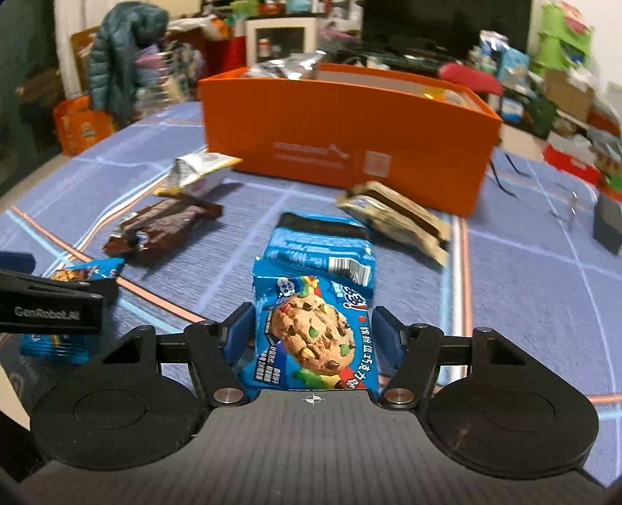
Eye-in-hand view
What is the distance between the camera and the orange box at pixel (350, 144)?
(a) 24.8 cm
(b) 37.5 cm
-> (a)
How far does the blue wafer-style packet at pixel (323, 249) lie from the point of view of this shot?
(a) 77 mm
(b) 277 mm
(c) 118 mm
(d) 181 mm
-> (d)
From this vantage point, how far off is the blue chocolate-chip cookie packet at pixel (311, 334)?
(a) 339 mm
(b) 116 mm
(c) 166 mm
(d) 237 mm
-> (b)
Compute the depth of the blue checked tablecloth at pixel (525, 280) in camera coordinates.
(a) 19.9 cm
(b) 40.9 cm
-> (a)
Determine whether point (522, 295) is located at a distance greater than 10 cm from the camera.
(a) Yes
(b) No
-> (a)
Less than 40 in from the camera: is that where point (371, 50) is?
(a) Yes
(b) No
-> (b)
